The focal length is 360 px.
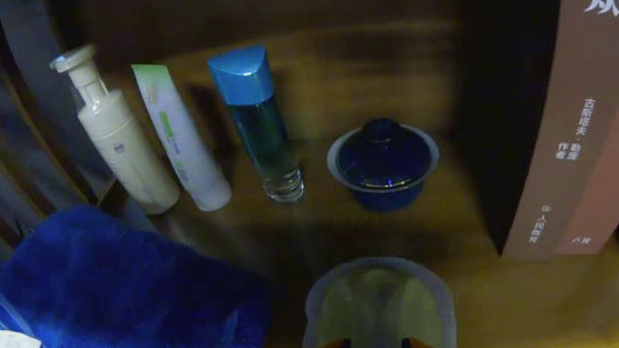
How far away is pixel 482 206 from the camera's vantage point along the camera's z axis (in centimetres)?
24.5

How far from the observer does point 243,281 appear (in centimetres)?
18.7

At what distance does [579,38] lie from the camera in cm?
9.8

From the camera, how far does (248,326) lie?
18.9 cm

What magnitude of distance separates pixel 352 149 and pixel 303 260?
9.5 cm

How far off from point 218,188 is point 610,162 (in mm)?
282

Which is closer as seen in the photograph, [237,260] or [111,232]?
[111,232]

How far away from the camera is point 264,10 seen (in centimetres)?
27.2

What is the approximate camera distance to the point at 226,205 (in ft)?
1.022

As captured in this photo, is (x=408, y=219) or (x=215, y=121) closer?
(x=408, y=219)

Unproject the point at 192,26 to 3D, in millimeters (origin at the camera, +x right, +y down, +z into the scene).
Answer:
(-110, -150, 289)

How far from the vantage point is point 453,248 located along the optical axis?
0.733ft

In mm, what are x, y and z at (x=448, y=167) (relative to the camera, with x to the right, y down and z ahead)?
(113, -7, 285)

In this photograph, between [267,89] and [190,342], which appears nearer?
[190,342]

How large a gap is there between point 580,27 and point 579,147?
6.7 centimetres

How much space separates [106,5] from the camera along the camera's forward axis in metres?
0.276

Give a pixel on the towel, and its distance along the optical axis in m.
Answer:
(125, 329), 0.157 m

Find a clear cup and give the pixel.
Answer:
[379,307]

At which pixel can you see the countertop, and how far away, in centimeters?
(603, 340), 13.7 centimeters

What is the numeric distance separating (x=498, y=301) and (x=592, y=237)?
0.078 m
